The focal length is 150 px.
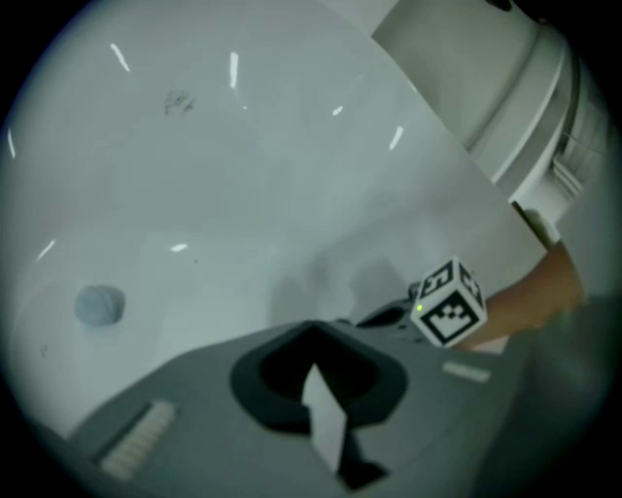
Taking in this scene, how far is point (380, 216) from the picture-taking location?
0.315 m

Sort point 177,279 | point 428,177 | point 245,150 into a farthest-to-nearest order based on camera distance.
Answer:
1. point 428,177
2. point 177,279
3. point 245,150

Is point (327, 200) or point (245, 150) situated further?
point (327, 200)

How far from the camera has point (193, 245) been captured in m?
0.202

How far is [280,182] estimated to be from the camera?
0.720 ft

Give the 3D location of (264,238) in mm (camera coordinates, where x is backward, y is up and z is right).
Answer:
(-270, 20, -91)

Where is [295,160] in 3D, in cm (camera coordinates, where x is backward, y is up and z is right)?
(-20.4, 13.8, -2.6)

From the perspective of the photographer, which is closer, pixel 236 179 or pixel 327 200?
pixel 236 179

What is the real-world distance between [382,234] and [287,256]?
0.227 meters

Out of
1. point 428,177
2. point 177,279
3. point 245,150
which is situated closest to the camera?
point 245,150

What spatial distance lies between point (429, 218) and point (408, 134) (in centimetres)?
21.2

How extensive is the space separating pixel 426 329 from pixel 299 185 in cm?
26.4

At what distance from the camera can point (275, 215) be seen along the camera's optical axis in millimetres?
254

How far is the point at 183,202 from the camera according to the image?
0.550 feet

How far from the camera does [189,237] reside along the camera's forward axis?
0.638ft

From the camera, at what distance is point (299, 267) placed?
318mm

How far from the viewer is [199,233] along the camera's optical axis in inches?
7.96

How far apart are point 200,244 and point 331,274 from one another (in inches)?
10.65

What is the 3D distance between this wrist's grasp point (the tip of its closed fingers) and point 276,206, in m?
0.199

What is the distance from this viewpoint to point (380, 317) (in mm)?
236

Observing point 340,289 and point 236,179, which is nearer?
point 236,179

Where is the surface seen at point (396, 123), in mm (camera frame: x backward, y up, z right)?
(-192, 228, 150)

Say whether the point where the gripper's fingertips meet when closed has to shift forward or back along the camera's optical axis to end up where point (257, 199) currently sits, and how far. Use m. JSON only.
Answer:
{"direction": "forward", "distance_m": 0.113}

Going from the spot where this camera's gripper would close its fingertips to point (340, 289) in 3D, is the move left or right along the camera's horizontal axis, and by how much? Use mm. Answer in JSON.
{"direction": "right", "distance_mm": 58}

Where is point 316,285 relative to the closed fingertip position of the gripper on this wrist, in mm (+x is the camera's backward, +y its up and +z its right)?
(-217, -30, 1)

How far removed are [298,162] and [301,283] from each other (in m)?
0.237

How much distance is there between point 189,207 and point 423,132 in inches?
17.90
